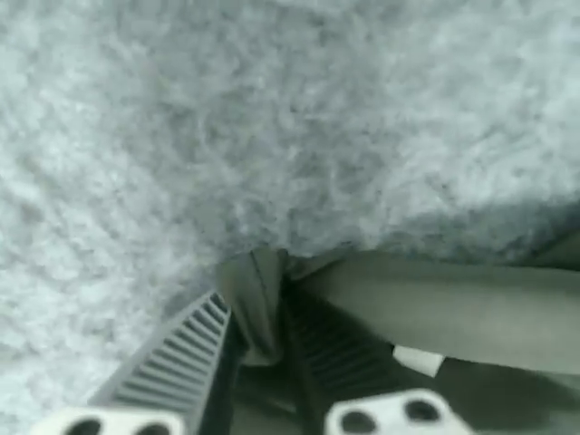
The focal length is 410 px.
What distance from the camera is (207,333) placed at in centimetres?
10.0

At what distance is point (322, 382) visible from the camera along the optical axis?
87 millimetres

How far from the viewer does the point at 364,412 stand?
0.241 ft

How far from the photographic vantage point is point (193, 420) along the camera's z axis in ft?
0.252

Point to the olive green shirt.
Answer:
[453, 308]

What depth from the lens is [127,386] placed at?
0.084 metres

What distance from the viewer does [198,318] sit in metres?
0.106

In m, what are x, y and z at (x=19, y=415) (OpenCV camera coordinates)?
(-0.117, 0.088, 0.182)

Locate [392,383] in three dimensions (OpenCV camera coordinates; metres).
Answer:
(0.023, 0.035, 0.086)

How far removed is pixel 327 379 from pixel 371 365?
0.011m

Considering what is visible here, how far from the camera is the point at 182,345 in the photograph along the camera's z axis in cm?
9.6

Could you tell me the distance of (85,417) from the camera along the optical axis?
7.3 centimetres

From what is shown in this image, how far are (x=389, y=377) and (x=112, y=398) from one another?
56 mm
